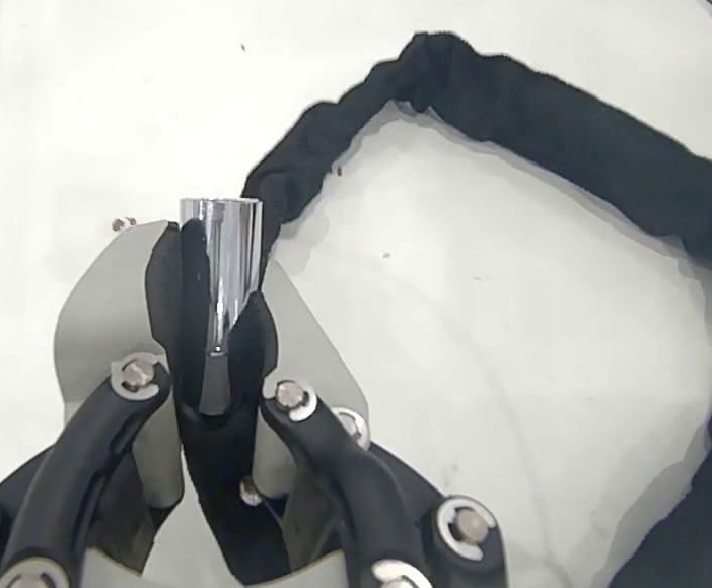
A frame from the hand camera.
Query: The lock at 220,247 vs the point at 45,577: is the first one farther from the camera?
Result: yes
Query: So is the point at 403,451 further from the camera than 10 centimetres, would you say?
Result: yes
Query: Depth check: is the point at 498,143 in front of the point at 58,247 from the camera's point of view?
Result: no
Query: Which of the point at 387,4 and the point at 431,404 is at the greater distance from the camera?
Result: the point at 387,4
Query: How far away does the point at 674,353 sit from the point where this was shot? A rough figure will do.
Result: 18 centimetres
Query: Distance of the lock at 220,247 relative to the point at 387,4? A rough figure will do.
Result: 19 centimetres
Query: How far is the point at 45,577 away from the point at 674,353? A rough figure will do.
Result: 19 centimetres
